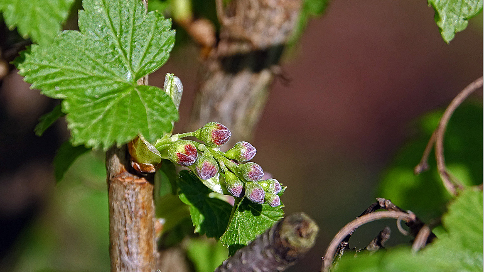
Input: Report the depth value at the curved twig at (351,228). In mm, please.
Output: 117 millimeters
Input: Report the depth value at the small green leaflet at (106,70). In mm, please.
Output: 131 millimeters
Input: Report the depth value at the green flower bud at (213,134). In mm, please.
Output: 133 millimeters
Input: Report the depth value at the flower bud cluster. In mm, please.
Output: 136 millimeters
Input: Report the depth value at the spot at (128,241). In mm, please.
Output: 146 millimeters
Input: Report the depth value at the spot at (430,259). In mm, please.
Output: 111 millimeters
